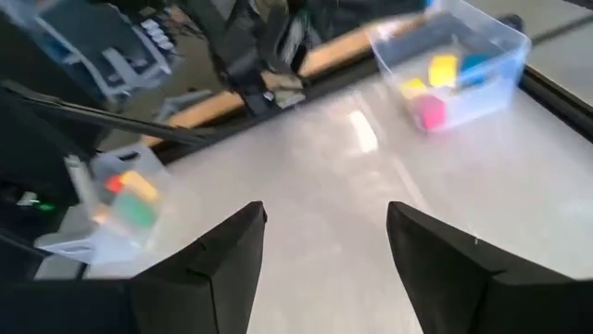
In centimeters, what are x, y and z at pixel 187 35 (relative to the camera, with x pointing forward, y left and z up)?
(189.1, 68.5, 82.3)

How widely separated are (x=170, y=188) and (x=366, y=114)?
1.259 ft

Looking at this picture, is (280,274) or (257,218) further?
(280,274)

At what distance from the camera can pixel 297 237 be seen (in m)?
0.385

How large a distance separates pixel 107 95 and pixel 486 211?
8.290ft

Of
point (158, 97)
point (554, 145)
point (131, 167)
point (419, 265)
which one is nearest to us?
point (419, 265)

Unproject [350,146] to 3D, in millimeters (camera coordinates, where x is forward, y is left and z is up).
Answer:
(453, -84, 29)

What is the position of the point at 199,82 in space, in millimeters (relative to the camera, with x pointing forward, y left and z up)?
(2443, 783, 681)

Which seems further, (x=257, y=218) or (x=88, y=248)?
(x=88, y=248)

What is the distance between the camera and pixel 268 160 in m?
0.508

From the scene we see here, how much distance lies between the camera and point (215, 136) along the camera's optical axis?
0.590 metres

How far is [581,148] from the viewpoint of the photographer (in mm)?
313

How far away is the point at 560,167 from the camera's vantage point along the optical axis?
1.019 feet

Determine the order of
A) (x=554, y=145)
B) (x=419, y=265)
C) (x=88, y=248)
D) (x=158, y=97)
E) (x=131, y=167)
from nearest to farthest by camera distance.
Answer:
(x=419, y=265)
(x=554, y=145)
(x=88, y=248)
(x=131, y=167)
(x=158, y=97)

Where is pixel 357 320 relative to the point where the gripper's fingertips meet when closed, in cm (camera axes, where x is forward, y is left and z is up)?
(18.5, -5.1, -13.5)

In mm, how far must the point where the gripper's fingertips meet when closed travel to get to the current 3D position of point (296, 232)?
291

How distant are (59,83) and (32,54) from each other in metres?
0.251

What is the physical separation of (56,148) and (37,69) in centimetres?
253.4

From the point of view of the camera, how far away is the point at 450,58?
0.434m

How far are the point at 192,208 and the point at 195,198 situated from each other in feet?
0.071

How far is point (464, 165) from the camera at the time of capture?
35.6cm

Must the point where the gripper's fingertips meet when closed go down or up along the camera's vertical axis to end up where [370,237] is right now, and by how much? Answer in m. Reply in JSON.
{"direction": "down", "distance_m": 0.064}

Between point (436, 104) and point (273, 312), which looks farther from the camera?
point (436, 104)

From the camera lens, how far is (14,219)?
650 millimetres

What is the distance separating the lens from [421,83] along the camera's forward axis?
1.374 feet

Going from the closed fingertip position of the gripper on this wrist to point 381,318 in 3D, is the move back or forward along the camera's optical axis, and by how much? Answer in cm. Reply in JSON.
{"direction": "forward", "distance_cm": 17.8}

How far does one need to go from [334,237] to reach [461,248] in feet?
0.995
